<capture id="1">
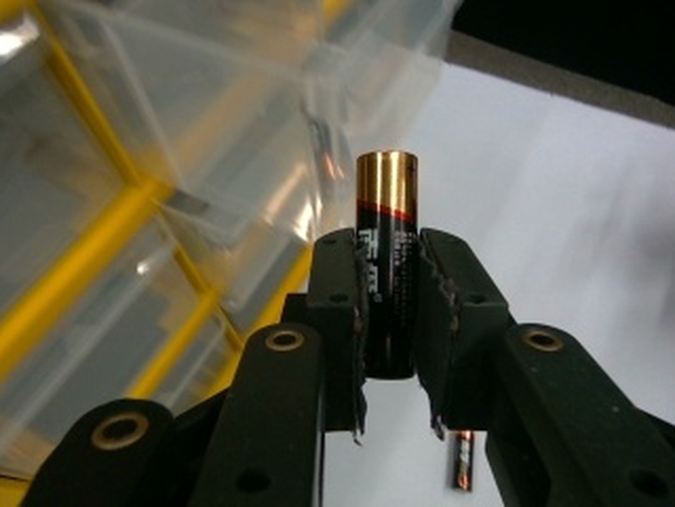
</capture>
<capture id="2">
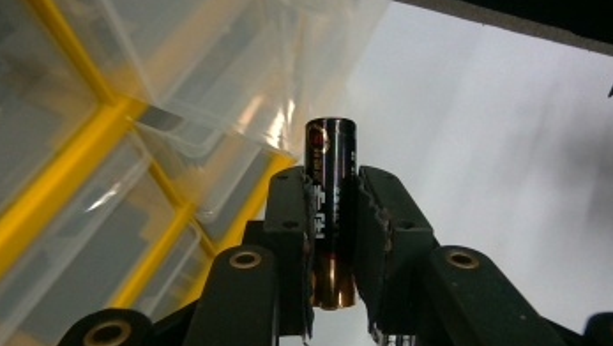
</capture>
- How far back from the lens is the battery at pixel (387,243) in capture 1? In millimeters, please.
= 91
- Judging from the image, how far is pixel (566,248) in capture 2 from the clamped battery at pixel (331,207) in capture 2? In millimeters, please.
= 354
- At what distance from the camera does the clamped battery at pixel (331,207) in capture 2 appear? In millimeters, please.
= 90
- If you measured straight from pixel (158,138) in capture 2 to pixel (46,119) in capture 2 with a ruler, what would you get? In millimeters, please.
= 46
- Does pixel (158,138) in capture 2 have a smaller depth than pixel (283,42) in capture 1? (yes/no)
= Yes
